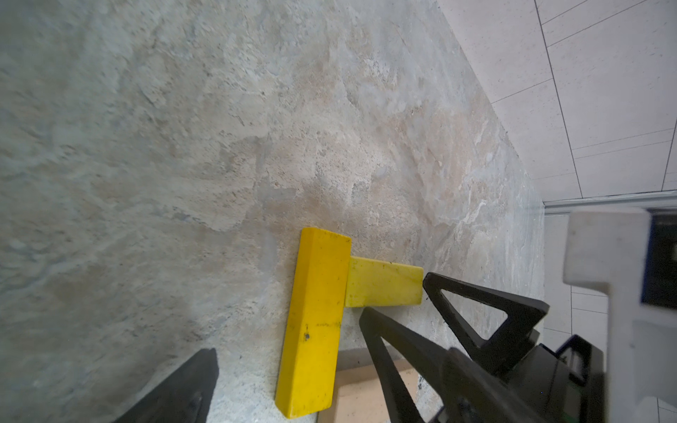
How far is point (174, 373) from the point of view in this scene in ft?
0.252

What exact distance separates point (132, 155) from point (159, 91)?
0.090ft

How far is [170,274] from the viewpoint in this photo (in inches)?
3.78

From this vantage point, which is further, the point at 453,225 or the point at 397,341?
the point at 453,225

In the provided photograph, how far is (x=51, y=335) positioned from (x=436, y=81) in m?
0.319

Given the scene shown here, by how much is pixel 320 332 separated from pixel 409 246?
11.5 centimetres

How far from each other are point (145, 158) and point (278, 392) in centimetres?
11.7

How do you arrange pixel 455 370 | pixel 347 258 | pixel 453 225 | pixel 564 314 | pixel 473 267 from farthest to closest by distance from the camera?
pixel 564 314 → pixel 473 267 → pixel 453 225 → pixel 347 258 → pixel 455 370

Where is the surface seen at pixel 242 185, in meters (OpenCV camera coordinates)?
(-0.042, -0.017, 0.116)

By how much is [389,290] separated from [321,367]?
6.6cm

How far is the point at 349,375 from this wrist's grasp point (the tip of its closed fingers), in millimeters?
66

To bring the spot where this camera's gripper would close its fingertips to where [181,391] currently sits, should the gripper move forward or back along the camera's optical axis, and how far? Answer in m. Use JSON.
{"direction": "back", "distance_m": 0.025}

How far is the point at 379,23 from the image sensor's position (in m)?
0.190

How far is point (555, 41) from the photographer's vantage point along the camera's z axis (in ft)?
1.009

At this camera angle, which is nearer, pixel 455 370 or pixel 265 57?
pixel 455 370

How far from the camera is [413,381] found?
0.592ft

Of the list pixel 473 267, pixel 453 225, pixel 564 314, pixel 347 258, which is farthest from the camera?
pixel 564 314

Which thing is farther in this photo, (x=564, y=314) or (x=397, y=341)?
(x=564, y=314)

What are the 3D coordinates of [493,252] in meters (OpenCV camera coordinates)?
(0.246, 0.042, 0.352)

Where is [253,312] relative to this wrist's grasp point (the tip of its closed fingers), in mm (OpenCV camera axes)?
(-37, -8, 23)

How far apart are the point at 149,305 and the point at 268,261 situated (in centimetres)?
5.1

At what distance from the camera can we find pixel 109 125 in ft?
0.281

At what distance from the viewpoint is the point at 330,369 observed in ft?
0.428

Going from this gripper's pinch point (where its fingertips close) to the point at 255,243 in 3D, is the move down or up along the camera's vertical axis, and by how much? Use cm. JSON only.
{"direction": "up", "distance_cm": 4.0}

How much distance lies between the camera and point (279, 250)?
0.420 ft

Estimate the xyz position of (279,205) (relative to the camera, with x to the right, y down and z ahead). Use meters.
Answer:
(-0.027, -0.008, 0.128)

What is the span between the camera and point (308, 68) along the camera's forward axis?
143mm
